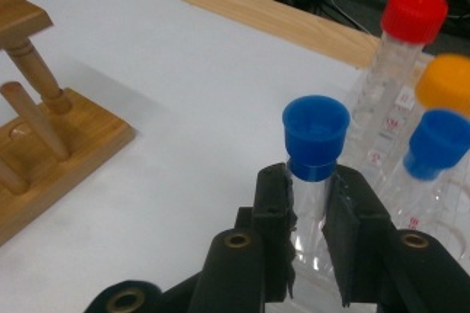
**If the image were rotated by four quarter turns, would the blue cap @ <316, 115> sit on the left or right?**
right

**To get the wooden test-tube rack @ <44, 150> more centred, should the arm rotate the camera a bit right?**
no

